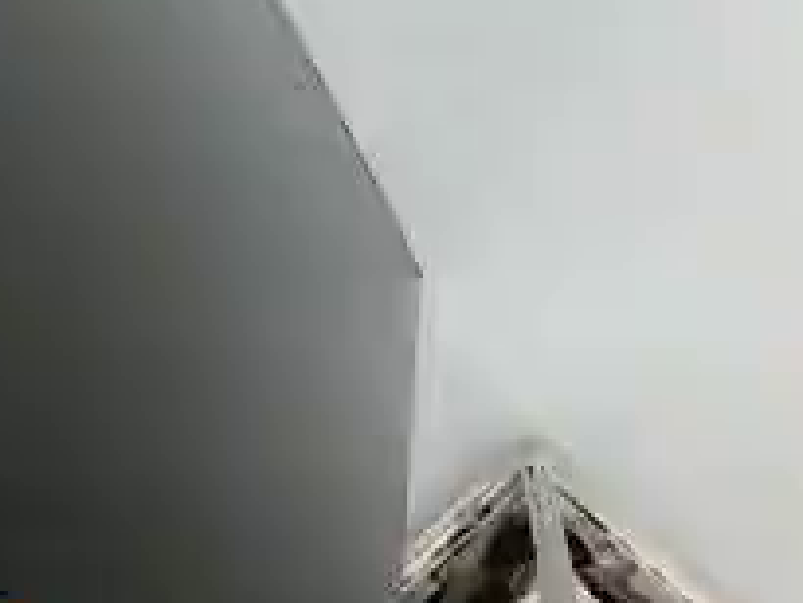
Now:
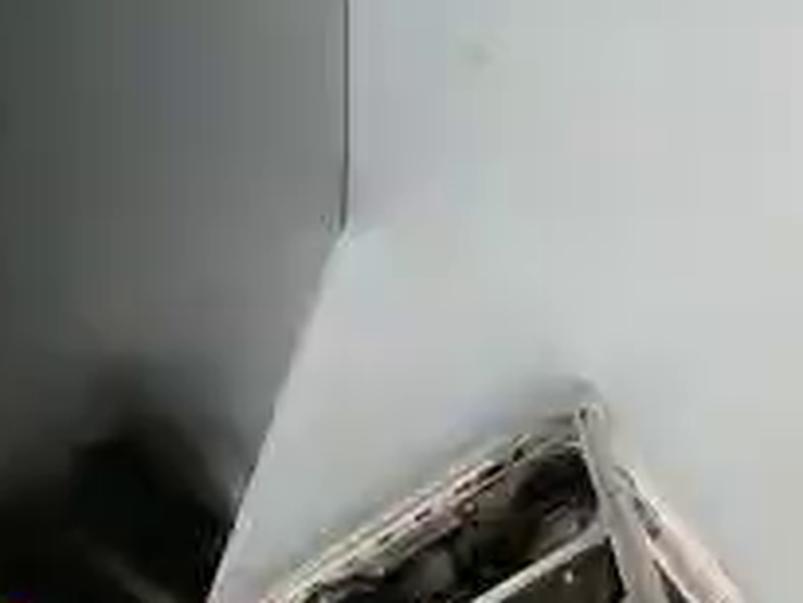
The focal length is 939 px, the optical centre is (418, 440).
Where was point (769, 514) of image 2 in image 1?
[751, 528]
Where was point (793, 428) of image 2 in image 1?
[756, 443]
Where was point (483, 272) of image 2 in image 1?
[420, 344]
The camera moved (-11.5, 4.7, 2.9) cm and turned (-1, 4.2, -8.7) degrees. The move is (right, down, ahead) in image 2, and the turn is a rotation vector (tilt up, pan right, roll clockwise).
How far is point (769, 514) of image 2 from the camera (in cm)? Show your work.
In image 1: (751, 528)
Lens distortion: small
Without the rotation = (751, 528) rotated by (1, -4.2, 8.7) degrees = (660, 553)
Parallax in x = 660 − 769 = -109 px
Pixels from centre = 660 − 418 = 242 px
Depth = (focal length × move right − pixels from centre × move ahead) ÷ parallax = (939 × (-11.5) − 242 × 2.9) ÷ (-109) = (-10798.5 − 701.8) ÷ (-109) = -11500.3 ÷ (-109) = 105.5 cm
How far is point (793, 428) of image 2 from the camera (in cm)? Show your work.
In image 1: (756, 443)
Lens distortion: small
Without the rotation = (756, 443) rotated by (1, -4.2, 8.7) degrees = (677, 472)
Parallax in x = 677 − 793 = -116 px
Pixels from centre = 677 − 418 = 259 px
Depth = (focal length × move right − pixels from centre × move ahead) ÷ parallax = (939 × (-11.5) − 259 × 2.9) ÷ (-116) = (-10798.5 − 751.1) ÷ (-116) = -11549.6 ÷ (-116) = 99.6 cm
